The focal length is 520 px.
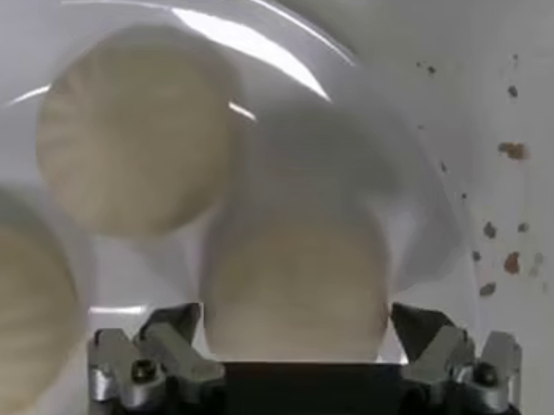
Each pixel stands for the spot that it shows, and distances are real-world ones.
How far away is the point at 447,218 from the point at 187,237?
4.61 inches

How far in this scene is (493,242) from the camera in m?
0.257

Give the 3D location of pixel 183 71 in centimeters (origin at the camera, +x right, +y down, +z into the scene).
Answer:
(-3.8, -5.6, 21.1)

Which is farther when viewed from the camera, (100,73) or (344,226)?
(344,226)

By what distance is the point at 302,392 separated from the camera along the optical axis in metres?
0.150

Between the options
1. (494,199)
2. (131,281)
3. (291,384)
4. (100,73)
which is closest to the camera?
(291,384)

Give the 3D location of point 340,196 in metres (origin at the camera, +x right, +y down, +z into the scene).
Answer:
(0.029, -0.005, 0.235)

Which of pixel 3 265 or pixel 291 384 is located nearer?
pixel 291 384

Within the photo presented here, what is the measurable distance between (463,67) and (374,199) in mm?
82

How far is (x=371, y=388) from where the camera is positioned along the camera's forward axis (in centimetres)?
15.2

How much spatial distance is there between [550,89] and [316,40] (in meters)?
0.127

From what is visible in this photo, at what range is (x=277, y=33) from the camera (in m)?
0.217

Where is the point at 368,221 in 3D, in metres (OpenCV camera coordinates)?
(0.042, 0.006, 0.236)

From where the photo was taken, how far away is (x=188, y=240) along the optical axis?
9.16 inches

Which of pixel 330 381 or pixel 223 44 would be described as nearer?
pixel 330 381

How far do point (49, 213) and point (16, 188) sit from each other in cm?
1.8

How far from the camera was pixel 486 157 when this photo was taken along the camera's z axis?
25.5 centimetres

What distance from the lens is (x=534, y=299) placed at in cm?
26.0

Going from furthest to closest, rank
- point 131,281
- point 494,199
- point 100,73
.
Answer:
point 494,199 > point 131,281 > point 100,73

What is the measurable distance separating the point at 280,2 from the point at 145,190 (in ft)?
0.358

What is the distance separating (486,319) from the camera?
0.257 metres

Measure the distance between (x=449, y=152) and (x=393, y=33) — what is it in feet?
0.208

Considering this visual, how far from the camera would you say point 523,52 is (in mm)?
255
